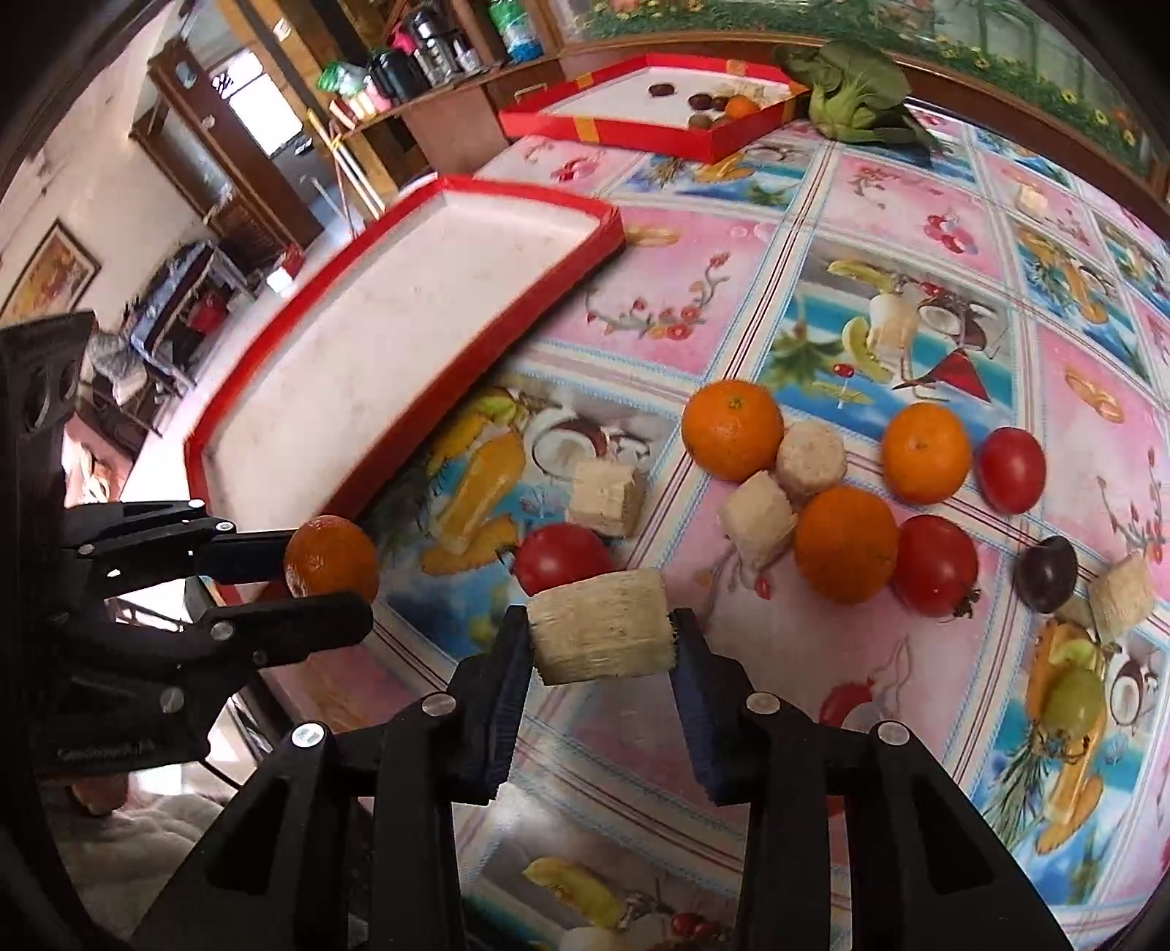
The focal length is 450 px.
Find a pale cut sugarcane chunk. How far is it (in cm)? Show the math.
Position in the image: (602, 638)
Opposite edges: (595, 576), (609, 679)
Size in the image = √((609 − 595)² + (679 − 576)²) = 104 px
Actual size ≈ 2.6 cm
Depth = focal length × actual size / size in the image = 450 × 2.6 / 104 = 11.2 cm
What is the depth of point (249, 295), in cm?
248.6
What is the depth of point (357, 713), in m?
0.16
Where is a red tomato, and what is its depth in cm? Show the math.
Position in the image: (561, 558)
Opposite edges: (510, 569), (603, 541)
Size in the image = √((603 − 510)² + (569 − 541)²) = 97 px
Actual size ≈ 3.2 cm
Depth = focal length × actual size / size in the image = 450 × 3.2 / 97 = 14.8 cm
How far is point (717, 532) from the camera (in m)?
0.16
